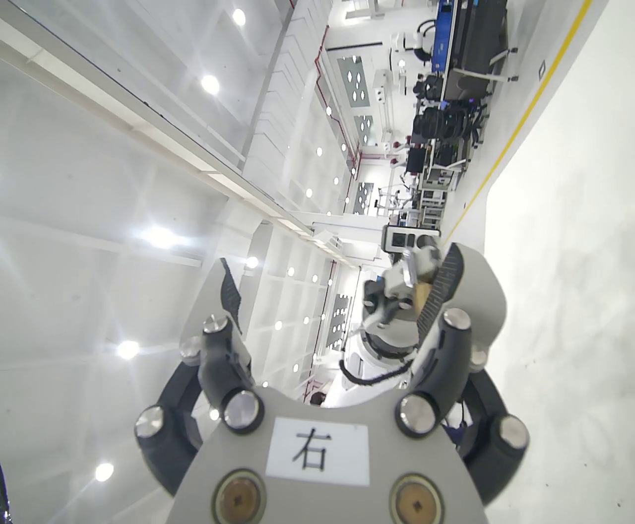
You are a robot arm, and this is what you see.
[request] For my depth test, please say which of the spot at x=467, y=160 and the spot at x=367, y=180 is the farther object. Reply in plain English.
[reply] Between the spot at x=467, y=160 and the spot at x=367, y=180, the more distant from the lens is the spot at x=367, y=180.
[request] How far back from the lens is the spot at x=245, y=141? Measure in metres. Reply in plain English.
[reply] Along the camera's viewing axis, the spot at x=245, y=141 is 4.42 meters out.
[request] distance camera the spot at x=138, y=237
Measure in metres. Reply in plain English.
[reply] From the lens, the spot at x=138, y=237 is about 3.07 meters away.
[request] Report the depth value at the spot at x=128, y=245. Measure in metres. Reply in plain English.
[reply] The distance between the lens and the spot at x=128, y=245 is 2.97 meters.
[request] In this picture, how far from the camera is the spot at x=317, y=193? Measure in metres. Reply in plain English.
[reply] The spot at x=317, y=193 lies at roughly 6.41 meters from the camera.
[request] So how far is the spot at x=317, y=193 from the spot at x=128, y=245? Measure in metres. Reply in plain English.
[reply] The spot at x=317, y=193 and the spot at x=128, y=245 are 4.45 meters apart.
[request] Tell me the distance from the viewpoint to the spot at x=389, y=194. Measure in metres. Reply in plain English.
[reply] The camera sees the spot at x=389, y=194 at a depth of 6.20 meters.
